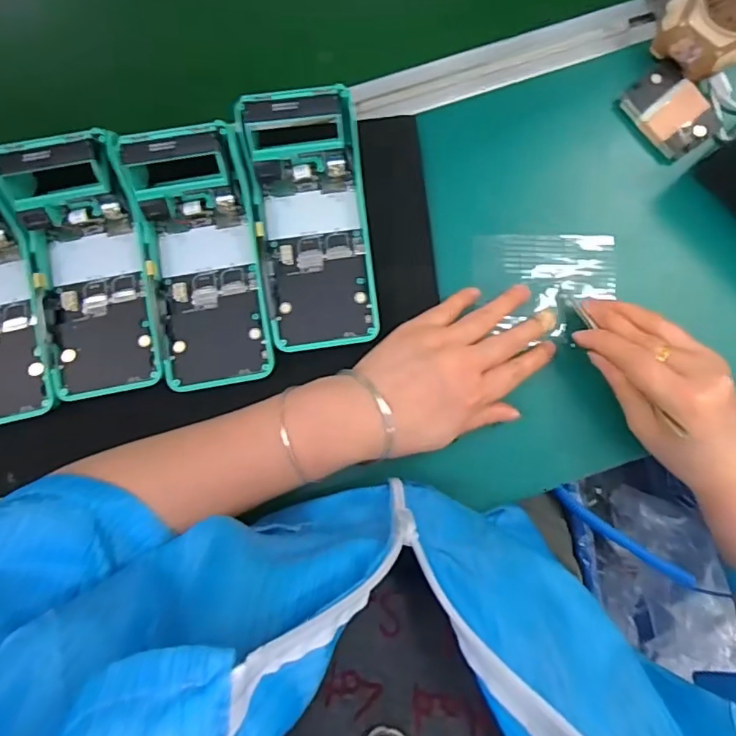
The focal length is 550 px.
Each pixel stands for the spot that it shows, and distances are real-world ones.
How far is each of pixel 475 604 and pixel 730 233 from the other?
352 mm

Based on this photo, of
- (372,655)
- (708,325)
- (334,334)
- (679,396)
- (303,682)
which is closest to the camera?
(303,682)

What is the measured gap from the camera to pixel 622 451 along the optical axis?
15.45 inches

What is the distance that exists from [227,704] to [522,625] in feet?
0.471

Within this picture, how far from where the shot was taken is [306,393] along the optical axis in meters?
0.347

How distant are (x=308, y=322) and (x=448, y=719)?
9.62 inches

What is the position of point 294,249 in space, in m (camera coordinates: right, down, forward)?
(-0.053, -0.089, 0.393)

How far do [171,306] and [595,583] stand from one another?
44.6cm

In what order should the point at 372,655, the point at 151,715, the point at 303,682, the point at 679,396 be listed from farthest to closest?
the point at 679,396 → the point at 372,655 → the point at 303,682 → the point at 151,715

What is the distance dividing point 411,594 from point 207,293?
24.3 cm

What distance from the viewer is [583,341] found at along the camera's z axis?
0.374 meters

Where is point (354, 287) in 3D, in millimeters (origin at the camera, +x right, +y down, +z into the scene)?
(-9, -60, 389)

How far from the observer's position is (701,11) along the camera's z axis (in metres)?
0.365

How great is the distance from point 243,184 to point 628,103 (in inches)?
11.95

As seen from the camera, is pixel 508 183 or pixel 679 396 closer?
pixel 679 396

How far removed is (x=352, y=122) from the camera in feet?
1.163

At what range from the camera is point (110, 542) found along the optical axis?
0.308m

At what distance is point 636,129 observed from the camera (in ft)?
1.356

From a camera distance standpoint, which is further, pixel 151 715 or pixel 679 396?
pixel 679 396

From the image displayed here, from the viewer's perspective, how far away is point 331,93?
13.53 inches

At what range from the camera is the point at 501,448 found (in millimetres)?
400

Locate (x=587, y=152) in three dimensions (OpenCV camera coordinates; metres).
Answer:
(0.176, -0.174, 0.421)
